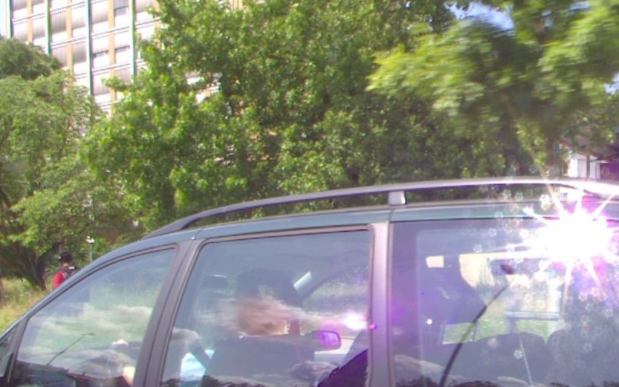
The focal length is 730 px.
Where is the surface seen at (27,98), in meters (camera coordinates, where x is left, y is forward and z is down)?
(9.11, 27.42, -2.92)

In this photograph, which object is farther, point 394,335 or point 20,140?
point 20,140

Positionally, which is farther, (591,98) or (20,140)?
(20,140)

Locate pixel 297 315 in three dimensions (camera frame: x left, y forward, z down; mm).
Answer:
(36, 2539, 401)

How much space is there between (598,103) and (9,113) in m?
26.8

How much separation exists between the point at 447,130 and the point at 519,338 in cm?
1455

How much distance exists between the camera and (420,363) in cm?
313

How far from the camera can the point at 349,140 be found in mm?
18439

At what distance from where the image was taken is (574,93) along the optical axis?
4.57 meters

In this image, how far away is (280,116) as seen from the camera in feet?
68.9

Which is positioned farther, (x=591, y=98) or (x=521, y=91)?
(x=521, y=91)

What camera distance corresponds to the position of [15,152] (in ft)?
104

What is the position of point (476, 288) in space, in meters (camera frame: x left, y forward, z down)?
(-0.48, 2.04, 0.26)

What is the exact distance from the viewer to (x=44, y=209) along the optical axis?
25.7 metres

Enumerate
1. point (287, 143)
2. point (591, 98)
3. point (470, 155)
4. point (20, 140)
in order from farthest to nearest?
point (20, 140)
point (287, 143)
point (470, 155)
point (591, 98)

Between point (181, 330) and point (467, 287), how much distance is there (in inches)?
40.1

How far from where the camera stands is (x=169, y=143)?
54.2 feet

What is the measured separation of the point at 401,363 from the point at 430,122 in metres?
14.2

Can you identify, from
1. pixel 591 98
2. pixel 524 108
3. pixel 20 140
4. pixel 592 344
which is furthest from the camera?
pixel 20 140

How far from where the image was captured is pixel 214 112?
1721 cm

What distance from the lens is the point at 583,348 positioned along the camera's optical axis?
2.38 meters

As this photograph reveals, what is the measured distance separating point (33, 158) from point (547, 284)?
28.0 metres

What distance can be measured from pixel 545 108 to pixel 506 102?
40 cm
